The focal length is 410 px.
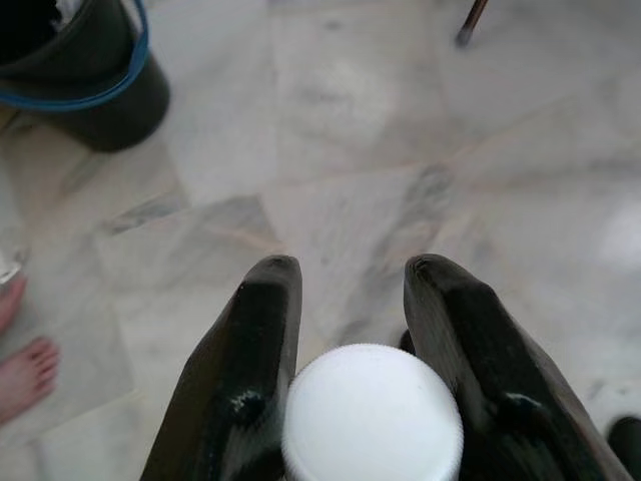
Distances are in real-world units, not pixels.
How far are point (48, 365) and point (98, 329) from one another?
105 mm

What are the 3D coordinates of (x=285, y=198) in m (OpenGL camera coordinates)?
(-0.066, 0.074, -0.745)

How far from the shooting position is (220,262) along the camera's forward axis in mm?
730

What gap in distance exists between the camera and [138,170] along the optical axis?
82.8 centimetres

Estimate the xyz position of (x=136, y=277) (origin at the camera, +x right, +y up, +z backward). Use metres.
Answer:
(-0.350, -0.072, -0.763)

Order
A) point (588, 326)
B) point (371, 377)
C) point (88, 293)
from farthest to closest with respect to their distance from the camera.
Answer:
point (88, 293)
point (588, 326)
point (371, 377)

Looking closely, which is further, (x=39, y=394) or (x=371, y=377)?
(x=39, y=394)

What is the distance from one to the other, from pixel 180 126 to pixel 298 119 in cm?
25.2

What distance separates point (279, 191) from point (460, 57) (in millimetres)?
453

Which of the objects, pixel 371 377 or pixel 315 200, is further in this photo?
pixel 315 200

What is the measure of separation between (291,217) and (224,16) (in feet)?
1.65

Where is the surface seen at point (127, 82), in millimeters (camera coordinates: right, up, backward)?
(-330, 266, -685)

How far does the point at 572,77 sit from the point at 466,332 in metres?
0.94

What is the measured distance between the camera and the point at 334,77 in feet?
2.65

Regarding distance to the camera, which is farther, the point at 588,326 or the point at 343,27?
the point at 343,27

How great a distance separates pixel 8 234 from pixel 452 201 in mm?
890

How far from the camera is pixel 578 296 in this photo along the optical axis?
622 millimetres

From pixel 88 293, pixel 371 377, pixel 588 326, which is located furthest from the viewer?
pixel 88 293

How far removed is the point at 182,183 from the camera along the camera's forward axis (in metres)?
0.80

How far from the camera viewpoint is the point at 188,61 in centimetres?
87.0

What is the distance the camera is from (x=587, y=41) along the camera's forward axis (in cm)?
80.8

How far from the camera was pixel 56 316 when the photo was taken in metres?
0.77

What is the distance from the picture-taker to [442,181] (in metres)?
0.72
